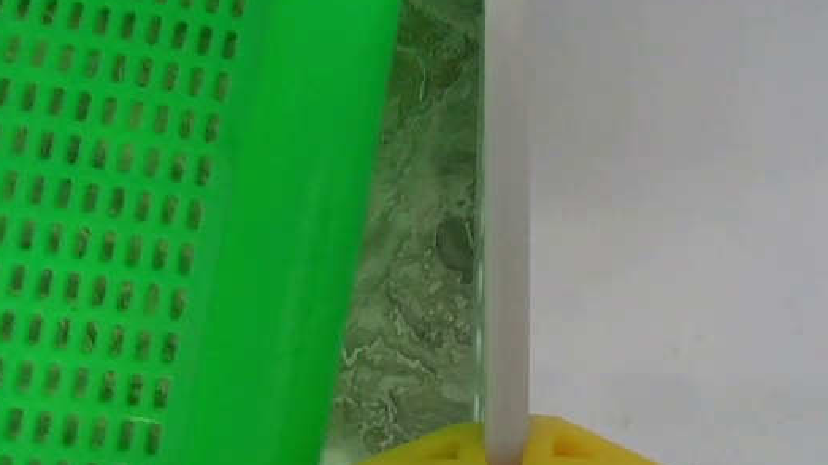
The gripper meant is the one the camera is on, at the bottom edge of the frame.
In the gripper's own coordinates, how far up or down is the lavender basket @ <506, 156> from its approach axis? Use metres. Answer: It's 0.045 metres up.
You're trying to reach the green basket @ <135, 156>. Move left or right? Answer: Hmm, left.
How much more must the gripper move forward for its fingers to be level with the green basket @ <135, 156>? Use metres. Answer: 0.086 metres from the fingertips.
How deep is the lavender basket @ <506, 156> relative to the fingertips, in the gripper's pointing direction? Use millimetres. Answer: Estimated 6 millimetres.
